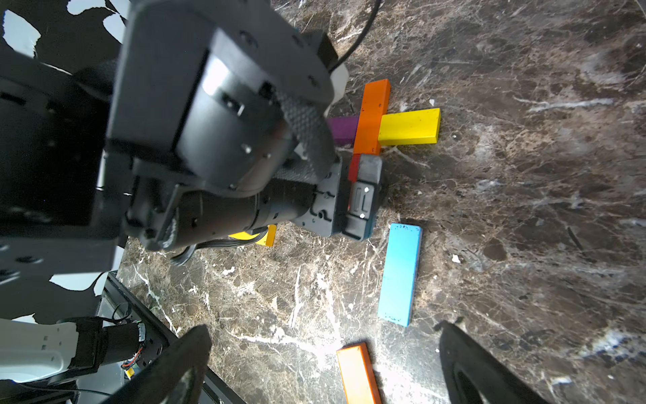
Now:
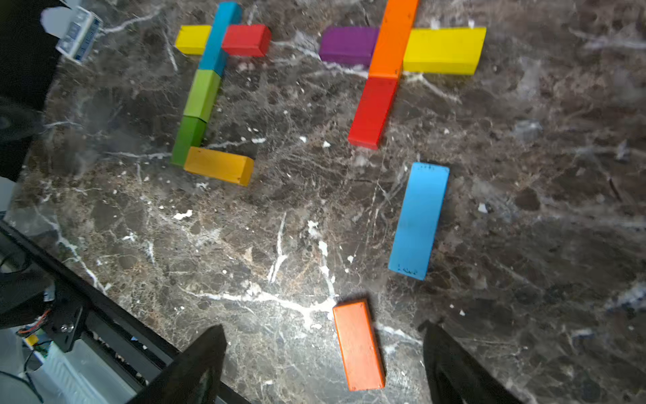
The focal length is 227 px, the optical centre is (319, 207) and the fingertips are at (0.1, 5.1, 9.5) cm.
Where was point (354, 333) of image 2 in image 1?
[354, 374]
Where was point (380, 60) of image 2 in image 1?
[361, 140]
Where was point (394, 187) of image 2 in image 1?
[382, 242]
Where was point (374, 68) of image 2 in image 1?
[357, 146]
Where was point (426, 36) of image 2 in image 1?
[393, 119]
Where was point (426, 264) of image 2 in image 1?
[408, 312]
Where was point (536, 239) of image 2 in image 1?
[506, 287]
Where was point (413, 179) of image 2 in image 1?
[392, 237]
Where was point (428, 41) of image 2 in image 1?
[395, 122]
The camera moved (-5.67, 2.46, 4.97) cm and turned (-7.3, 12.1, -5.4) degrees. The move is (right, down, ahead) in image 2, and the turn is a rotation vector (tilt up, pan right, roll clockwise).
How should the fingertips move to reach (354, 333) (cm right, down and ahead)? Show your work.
Match in image 1: (354, 374)
Lens distortion: small
Corrected for the turn = (354, 374) rotated by (7.3, -12.1, 5.4) degrees = (292, 333)
Shift in x = 292 - 354 = -62 px
Pixels from centre = 292 - 319 = -27 px
Depth = (focal length · move right - pixels from centre · move ahead) / shift = (227 · (-5.67) - (-27) · 4.97) / (-62) = (-1287.09 - (-134.19)) / (-62) = -1152.9 / (-62) = 18.6 cm
Right of the camera ≈ 2.9 cm
Down from the camera ≈ 9.6 cm
From the fingertips = (right, down, depth) - fingertips = (2.9, 9.6, 18.6) - (0.1, 5.1, 9.5) = (2.8, 4.5, 9.1) cm
Between the fingers? no
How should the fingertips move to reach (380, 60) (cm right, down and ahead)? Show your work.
Match in image 1: (361, 140)
Lens distortion: small
Corrected for the turn = (361, 140) rotated by (7.3, -12.1, 5.4) degrees = (321, 111)
Shift in x = 321 - 380 = -59 px
Pixels from centre = 321 - 319 = 2 px
Depth = (focal length · move right - pixels from centre · move ahead) / shift = (227 · (-5.67) - 2 · 4.97) / (-59) = (-1287.09 - 9.94) / (-59) = -1297.03 / (-59) = 22.0 cm
Right of the camera ≈ 5.9 cm
Down from the camera ≈ -13.4 cm
From the fingertips = (right, down, depth) - fingertips = (5.9, -13.4, 22.0) - (0.1, 5.1, 9.5) = (5.8, -18.5, 12.5) cm
Between the fingers? no
